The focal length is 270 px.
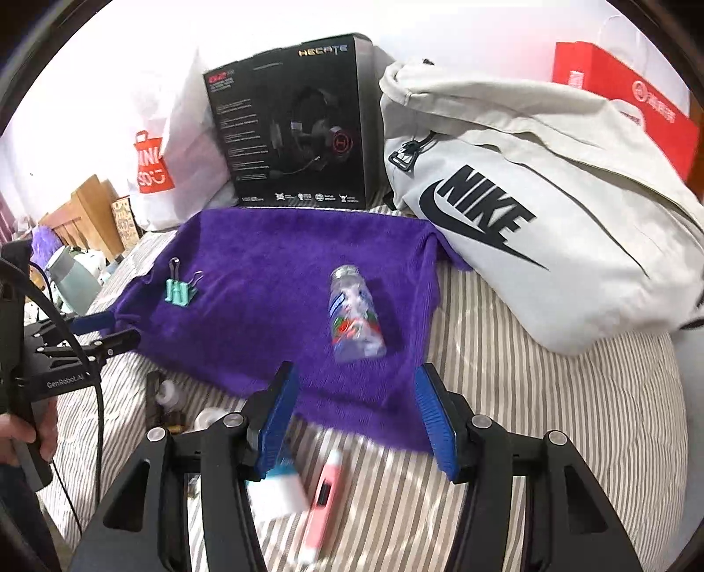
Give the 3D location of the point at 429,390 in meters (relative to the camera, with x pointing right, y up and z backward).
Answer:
(0.027, -0.034, -0.095)

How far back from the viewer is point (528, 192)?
16.3 cm

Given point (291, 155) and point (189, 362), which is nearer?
point (189, 362)

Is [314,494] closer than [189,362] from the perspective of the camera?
Yes

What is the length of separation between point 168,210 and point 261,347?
0.304 m

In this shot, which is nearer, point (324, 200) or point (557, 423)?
point (557, 423)

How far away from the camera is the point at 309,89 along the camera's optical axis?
23.5cm

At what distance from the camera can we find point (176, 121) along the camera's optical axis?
9.43 inches

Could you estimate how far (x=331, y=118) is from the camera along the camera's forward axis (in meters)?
0.261

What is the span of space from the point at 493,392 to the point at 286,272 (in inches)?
9.13

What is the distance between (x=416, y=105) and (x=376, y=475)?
11.90 inches

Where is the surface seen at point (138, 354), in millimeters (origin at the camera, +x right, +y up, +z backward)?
(-252, -63, -232)

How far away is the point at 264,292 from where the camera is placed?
10.48 inches

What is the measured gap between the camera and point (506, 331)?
0.221m

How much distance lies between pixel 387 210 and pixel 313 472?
319 mm

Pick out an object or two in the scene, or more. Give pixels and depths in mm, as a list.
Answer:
- grey Nike bag (550,229): 153 mm
- striped bedding (550,418): 163 mm

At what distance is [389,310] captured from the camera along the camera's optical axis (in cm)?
24.2

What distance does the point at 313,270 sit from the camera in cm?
28.2
